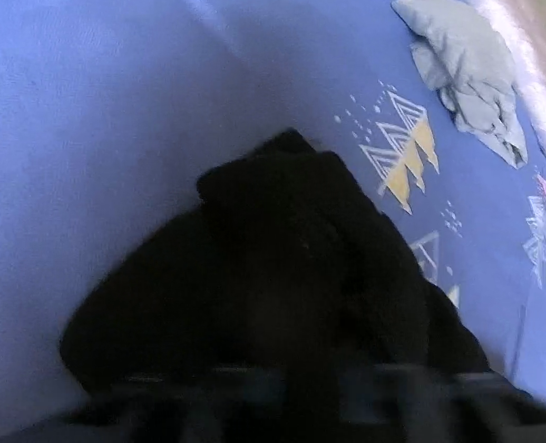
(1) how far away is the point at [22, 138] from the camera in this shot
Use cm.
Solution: About 14.1 centimetres from the camera.
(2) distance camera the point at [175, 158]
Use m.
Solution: Its depth is about 0.186 metres.
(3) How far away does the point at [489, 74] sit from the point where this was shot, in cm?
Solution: I'd estimate 33.8 centimetres.
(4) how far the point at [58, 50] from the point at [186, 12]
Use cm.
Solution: Around 8.5 centimetres.
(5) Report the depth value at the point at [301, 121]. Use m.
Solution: Roughly 0.247 metres.
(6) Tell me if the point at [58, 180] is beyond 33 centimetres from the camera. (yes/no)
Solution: No.
